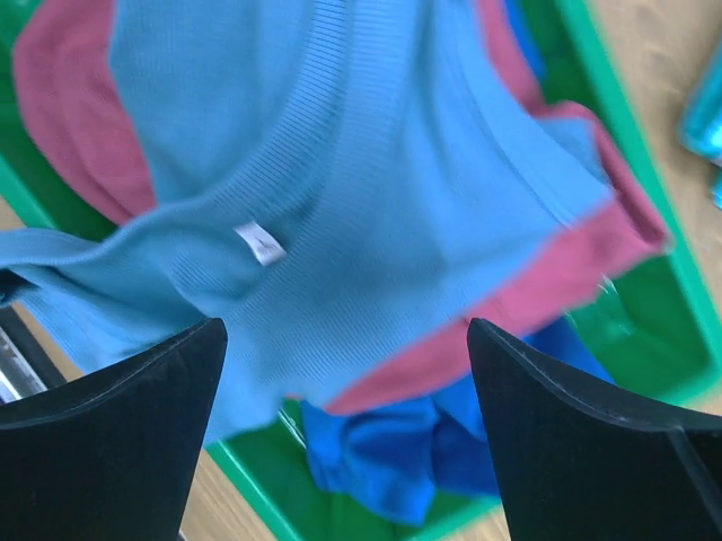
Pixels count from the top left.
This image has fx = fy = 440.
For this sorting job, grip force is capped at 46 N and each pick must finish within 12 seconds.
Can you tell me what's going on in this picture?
Two dark gripper jaws are spread apart over a green bin holding light blue, maroon and bright blue clothing.
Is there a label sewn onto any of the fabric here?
Yes, a small white one.
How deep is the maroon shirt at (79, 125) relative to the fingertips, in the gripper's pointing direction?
4 inches
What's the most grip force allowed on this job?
46 N
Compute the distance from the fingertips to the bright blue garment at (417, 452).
5 inches
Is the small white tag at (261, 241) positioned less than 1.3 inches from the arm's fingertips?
no
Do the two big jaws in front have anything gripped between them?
No, they are open with nothing clearly gripped between them.
